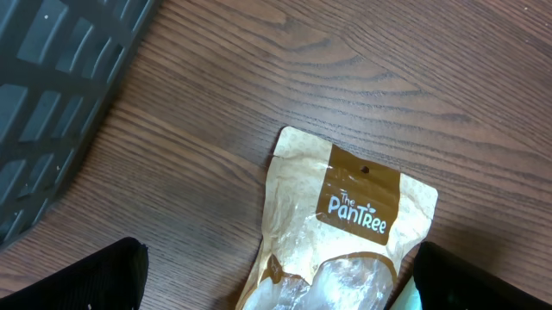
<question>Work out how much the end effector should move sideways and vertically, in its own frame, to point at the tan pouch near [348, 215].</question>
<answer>Right 5.5 cm; down 6.3 cm</answer>
